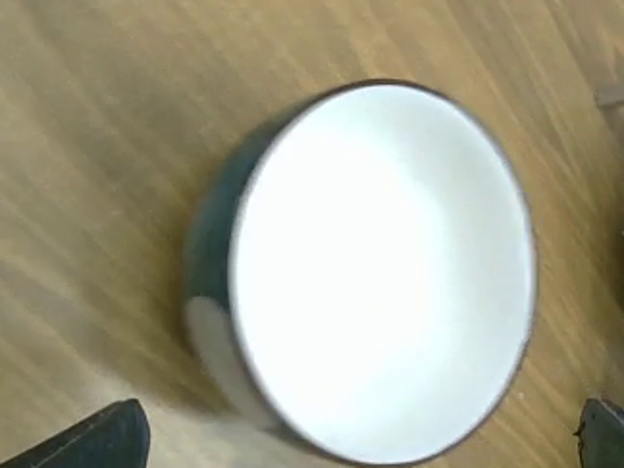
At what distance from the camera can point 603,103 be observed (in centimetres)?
37.0

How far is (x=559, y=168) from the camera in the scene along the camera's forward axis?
35.5 cm

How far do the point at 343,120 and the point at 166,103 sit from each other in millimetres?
64

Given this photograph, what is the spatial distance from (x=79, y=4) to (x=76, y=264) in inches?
3.02

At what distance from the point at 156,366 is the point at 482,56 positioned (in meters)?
0.192

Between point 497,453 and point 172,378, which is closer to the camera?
point 172,378

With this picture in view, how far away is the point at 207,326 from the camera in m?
0.202

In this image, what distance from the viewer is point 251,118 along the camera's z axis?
267 mm

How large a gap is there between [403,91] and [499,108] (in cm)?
12.6

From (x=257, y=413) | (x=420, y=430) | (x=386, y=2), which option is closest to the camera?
(x=257, y=413)

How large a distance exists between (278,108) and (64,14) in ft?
0.242

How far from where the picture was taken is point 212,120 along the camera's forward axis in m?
0.259

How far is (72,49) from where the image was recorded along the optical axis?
237 mm

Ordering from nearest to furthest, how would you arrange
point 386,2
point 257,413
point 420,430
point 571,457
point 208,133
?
1. point 257,413
2. point 420,430
3. point 208,133
4. point 386,2
5. point 571,457

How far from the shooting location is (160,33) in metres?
0.252

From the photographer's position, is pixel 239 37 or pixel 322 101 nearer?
pixel 322 101

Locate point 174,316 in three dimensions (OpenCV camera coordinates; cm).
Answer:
(-4.4, 2.7, 24.6)

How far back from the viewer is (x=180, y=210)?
0.251m

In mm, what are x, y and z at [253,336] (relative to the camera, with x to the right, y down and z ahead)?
(-15, 26, 194)

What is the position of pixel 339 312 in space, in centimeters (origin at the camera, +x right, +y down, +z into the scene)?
(0.9, 2.5, 24.2)

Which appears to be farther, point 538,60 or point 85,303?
point 538,60

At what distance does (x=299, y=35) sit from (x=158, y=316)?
0.369ft

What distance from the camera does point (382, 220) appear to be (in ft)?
0.846
